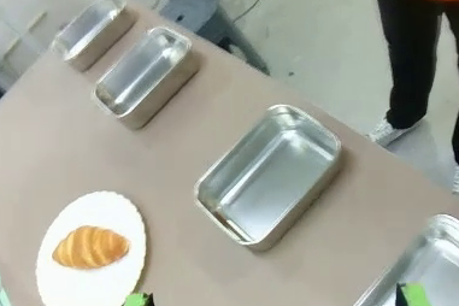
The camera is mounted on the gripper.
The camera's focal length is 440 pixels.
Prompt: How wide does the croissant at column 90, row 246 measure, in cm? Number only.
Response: 6.5

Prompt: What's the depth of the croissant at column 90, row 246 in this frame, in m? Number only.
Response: 0.609

